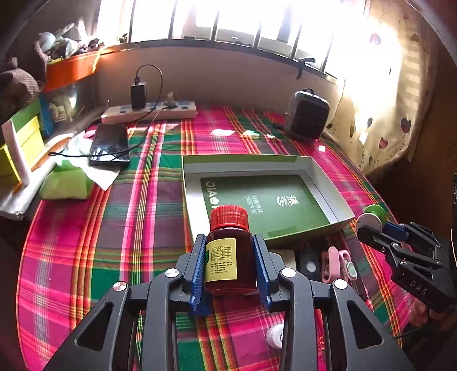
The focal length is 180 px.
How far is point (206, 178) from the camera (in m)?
0.264
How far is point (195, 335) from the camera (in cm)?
12.2
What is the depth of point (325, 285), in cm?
6.7
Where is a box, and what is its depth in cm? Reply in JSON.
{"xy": [292, 202], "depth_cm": 26.2}
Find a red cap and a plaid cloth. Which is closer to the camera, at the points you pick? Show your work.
Red cap: at (226, 215), depth: about 11.1 cm
Plaid cloth: at (130, 232), depth: about 18.3 cm
Comparison: 11.1 < 18.3
Answer: red cap
